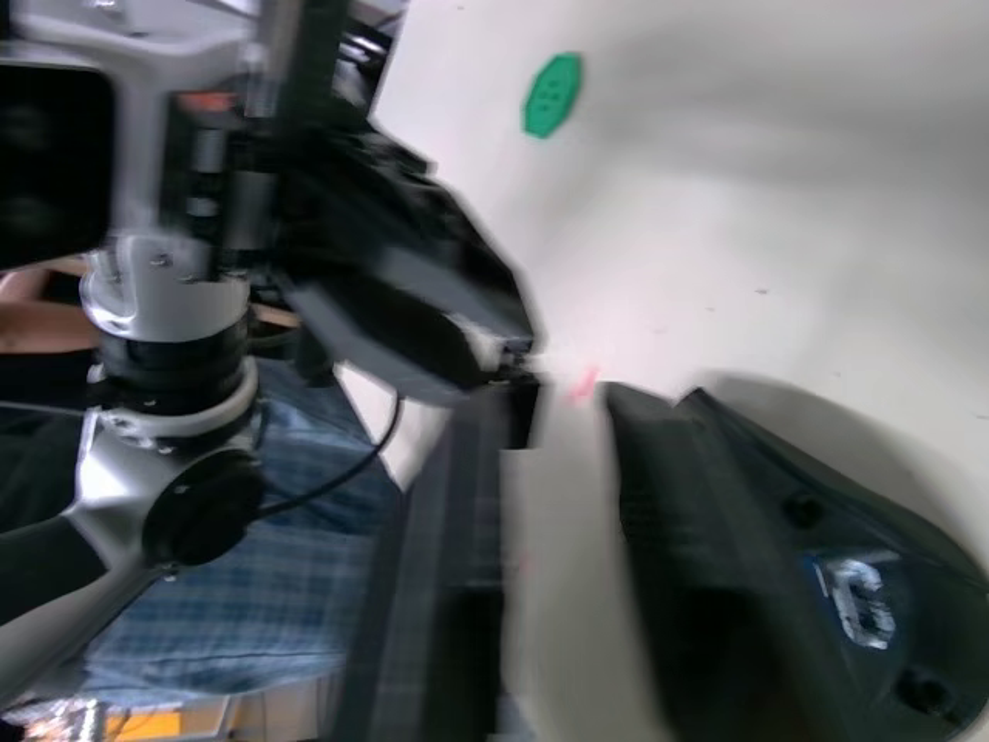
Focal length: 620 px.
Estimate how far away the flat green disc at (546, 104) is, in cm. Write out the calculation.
Physical size ≈ 4.7 cm
Edge pixels: (533, 135), (571, 52)
Size in the image = √((571 - 533)² + (135 - 52)²) = 91 px
Depth = focal length · physical size / size in the image = 620 · 4.7 / 91 = 32.0 cm
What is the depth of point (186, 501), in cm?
28.1
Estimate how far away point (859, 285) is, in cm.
18.2
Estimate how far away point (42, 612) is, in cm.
26.5
